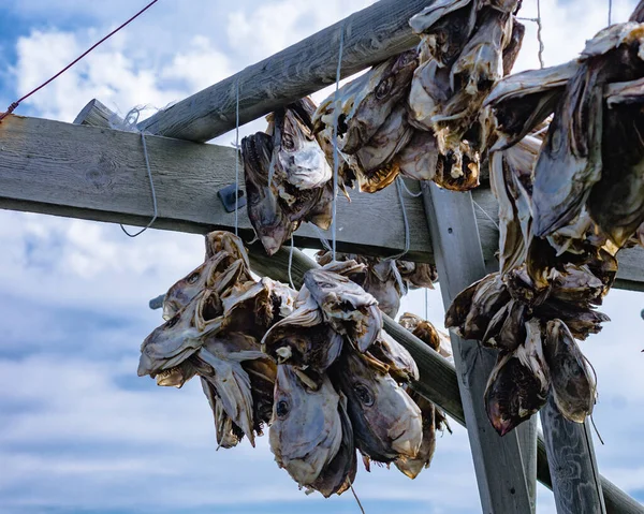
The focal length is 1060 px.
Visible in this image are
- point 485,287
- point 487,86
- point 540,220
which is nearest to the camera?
point 540,220

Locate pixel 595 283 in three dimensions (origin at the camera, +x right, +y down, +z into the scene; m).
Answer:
(0.61, 0.06, 2.38)

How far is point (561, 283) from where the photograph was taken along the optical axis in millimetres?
2398

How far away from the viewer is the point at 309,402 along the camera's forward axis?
1.98 metres

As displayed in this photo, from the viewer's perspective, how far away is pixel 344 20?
247 centimetres

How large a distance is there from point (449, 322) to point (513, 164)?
77cm

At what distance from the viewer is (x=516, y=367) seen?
7.93 feet

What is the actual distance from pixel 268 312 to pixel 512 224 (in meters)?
0.74

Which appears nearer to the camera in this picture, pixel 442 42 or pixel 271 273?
pixel 442 42

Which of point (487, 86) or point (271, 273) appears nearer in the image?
point (487, 86)

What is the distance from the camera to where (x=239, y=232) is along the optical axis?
2939 millimetres

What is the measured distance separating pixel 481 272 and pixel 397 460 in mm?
1009

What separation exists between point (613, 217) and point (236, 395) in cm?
111

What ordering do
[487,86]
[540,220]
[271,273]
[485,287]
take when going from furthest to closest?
[271,273] → [485,287] → [487,86] → [540,220]

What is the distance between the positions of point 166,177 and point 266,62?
0.42m

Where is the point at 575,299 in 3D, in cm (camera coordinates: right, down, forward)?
(58, 10, 243)

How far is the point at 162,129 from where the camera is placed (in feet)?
9.59

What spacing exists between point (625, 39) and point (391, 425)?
876 millimetres

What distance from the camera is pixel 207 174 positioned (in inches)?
114

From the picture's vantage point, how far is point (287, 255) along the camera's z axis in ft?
9.90

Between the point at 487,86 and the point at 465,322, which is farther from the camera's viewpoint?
the point at 465,322

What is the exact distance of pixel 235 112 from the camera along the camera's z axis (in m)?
2.79

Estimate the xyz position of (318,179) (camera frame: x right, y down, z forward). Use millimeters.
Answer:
(-8, -173, 2387)
